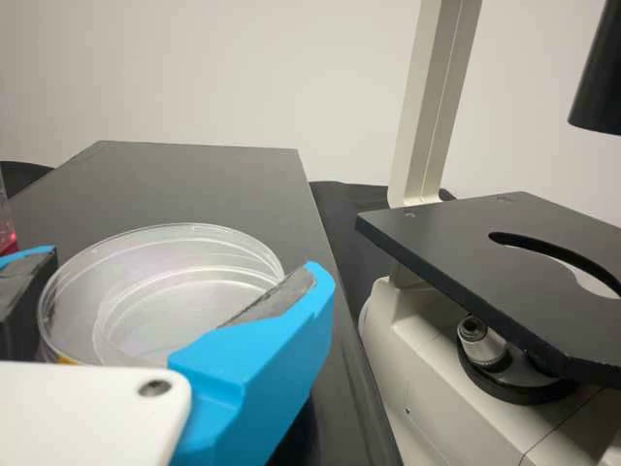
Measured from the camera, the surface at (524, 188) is 1016 millimeters away.
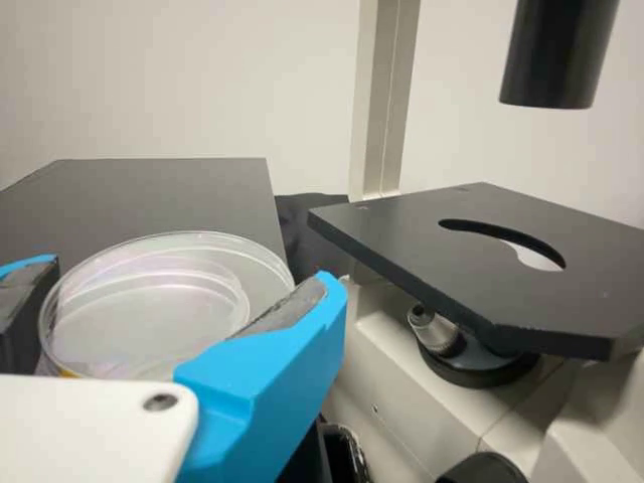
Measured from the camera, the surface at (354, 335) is 336 millimeters away.
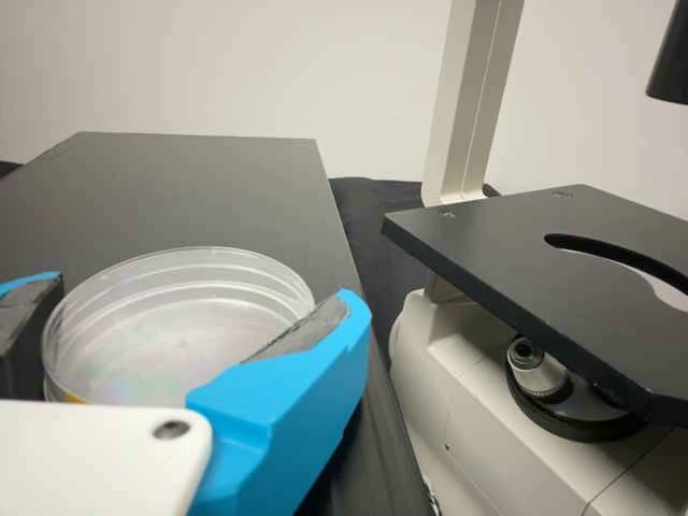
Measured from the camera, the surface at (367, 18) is 841 millimeters away.
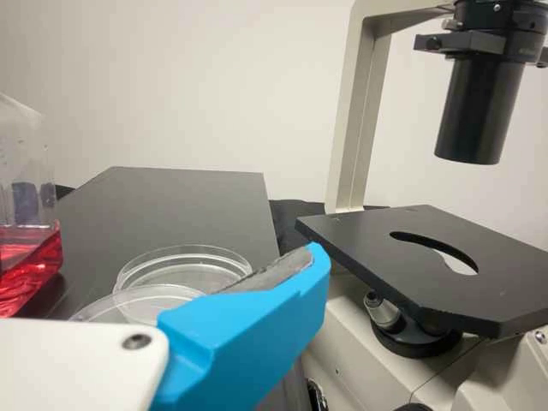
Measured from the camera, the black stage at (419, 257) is 298 millimeters away.
